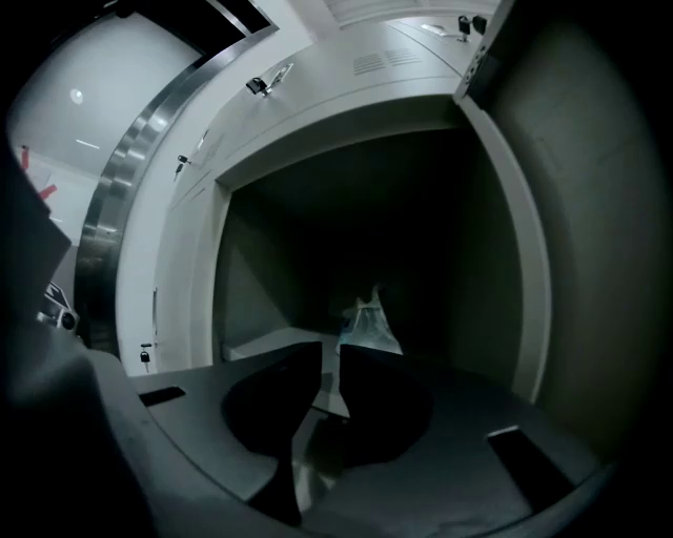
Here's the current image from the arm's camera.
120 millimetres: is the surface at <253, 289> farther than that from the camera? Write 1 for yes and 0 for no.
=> 1
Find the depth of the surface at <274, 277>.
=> 297 millimetres
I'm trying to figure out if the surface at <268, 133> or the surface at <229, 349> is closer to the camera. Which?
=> the surface at <268, 133>
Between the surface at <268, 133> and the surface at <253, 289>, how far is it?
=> 223 millimetres
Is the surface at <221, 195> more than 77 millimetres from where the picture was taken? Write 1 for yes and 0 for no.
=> 1
